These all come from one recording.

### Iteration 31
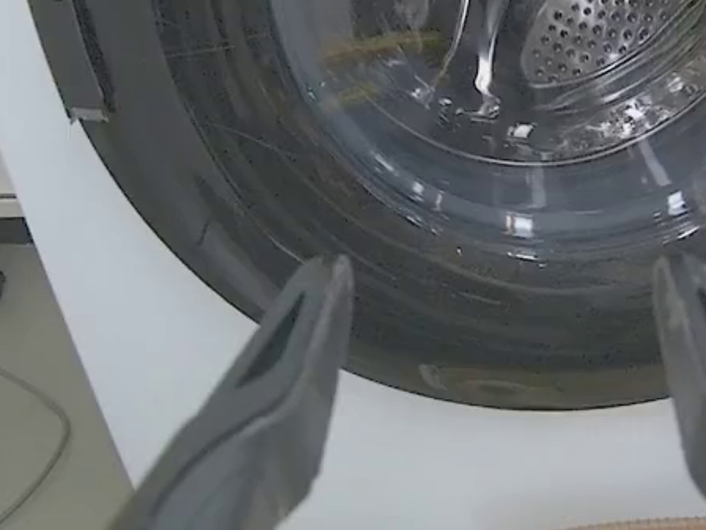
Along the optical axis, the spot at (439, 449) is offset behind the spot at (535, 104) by 115mm.
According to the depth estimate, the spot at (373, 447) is 561mm from the camera.
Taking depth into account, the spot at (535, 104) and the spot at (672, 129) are 85mm apart.

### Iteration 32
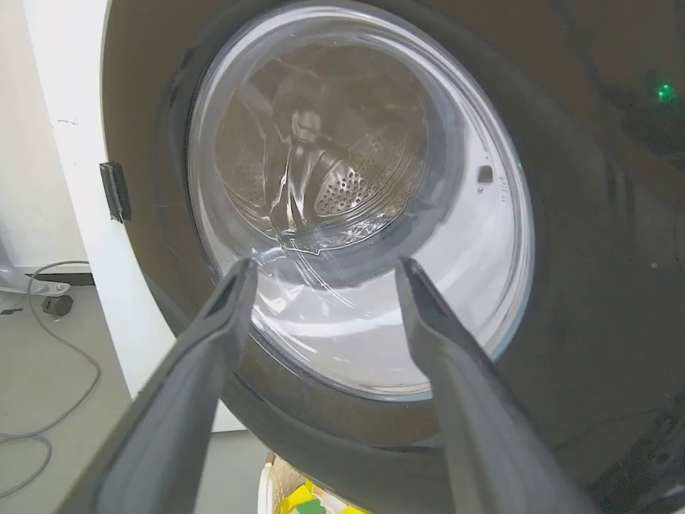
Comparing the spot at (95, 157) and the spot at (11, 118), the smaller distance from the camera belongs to the spot at (95, 157).
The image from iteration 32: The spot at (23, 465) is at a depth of 545mm.
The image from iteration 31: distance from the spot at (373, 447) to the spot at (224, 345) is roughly 132mm
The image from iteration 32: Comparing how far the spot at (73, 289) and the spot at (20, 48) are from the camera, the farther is the spot at (73, 289).
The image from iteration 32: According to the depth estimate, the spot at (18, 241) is 887mm from the camera.
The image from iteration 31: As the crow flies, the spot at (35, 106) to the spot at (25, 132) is 19mm.
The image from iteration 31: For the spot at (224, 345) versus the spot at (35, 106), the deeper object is the spot at (224, 345).
